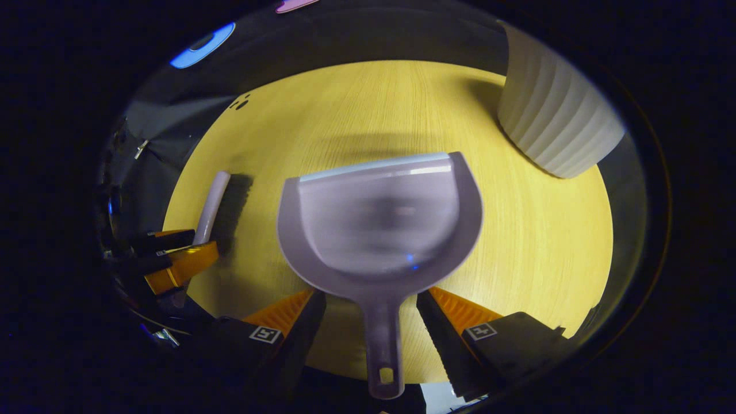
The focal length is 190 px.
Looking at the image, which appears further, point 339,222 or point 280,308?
point 339,222

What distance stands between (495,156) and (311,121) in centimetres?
29.1

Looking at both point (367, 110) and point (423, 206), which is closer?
point (423, 206)

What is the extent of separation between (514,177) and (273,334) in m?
0.29

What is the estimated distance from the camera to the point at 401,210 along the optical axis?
159mm

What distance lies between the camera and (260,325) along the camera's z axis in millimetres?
73

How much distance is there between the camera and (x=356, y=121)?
249mm

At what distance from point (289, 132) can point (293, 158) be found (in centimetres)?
7.3

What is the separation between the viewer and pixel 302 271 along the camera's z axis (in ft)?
0.42

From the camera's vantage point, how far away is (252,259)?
0.635ft

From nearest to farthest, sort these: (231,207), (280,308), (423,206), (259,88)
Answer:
(280,308)
(423,206)
(231,207)
(259,88)

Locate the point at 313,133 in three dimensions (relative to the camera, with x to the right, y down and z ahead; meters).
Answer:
(-0.087, -0.138, 0.255)

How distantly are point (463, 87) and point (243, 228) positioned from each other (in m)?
0.48

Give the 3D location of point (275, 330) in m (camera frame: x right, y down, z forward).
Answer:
(-0.049, 0.070, 0.067)

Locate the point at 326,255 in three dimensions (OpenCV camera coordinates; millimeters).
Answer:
(-39, 45, 160)

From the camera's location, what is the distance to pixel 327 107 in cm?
27.4

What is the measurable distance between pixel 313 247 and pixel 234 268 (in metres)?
0.15

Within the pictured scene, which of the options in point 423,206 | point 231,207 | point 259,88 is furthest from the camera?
point 259,88

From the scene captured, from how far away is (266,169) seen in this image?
9.63 inches

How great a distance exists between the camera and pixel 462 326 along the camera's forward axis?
73mm

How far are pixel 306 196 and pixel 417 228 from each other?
10.9 cm

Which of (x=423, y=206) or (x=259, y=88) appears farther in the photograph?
(x=259, y=88)

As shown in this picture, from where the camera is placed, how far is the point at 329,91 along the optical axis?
297 mm
